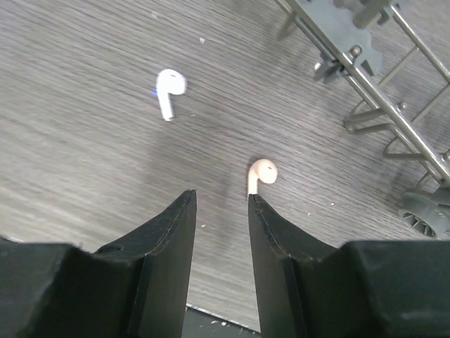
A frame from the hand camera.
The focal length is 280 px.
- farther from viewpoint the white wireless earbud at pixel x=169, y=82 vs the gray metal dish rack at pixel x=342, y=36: The white wireless earbud
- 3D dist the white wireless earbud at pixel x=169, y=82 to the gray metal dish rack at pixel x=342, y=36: 10 centimeters
